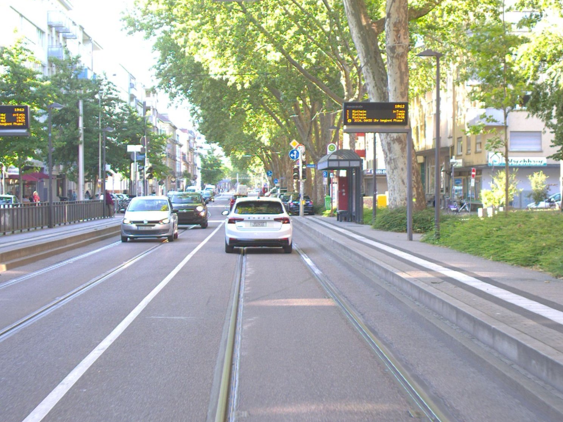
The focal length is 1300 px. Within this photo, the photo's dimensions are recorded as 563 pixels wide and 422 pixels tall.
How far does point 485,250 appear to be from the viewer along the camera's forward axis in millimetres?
25292

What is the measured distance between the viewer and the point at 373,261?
963 inches

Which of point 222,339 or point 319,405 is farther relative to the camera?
point 222,339

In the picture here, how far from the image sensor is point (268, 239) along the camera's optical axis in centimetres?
3186

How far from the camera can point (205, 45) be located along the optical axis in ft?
233

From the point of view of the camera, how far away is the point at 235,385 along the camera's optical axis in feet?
34.4

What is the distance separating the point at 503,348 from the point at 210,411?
3252 millimetres

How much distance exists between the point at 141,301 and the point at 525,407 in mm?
9618

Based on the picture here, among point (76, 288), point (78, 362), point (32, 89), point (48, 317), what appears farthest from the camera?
point (32, 89)

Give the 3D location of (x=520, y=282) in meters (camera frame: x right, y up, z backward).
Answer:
(3.15, -0.94, -17.19)

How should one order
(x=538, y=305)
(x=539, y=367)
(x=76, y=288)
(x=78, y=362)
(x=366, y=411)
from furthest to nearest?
(x=76, y=288)
(x=538, y=305)
(x=78, y=362)
(x=539, y=367)
(x=366, y=411)

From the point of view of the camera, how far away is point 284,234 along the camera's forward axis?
31893 millimetres

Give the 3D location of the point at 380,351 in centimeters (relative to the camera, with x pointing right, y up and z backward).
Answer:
(96, -136, -1261)

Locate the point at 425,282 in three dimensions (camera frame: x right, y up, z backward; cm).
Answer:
(191, -94, -1723)

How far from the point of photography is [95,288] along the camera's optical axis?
20899 mm

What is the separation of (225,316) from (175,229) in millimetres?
25257

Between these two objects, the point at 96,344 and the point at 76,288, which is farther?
the point at 76,288

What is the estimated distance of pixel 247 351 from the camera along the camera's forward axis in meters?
12.8

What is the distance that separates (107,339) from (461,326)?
370cm

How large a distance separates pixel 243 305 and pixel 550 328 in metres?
6.87

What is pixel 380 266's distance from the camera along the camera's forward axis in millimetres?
22919

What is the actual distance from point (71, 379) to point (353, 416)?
105 inches
